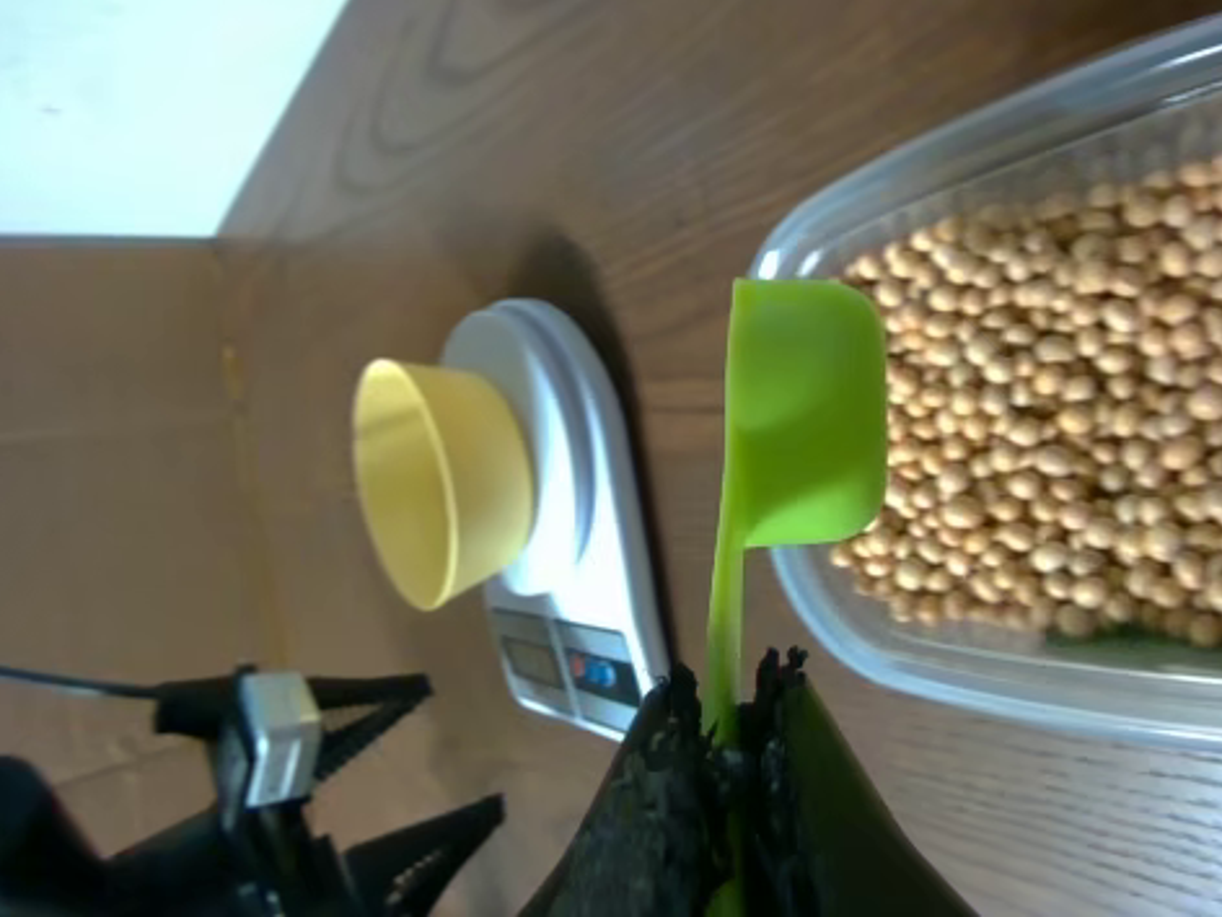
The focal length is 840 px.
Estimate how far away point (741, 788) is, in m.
0.074
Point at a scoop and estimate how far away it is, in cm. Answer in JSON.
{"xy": [803, 480], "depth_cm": 11.2}
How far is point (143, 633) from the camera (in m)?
0.968
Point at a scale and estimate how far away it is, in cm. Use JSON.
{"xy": [573, 597], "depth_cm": 40.5}
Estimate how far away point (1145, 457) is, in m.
0.170
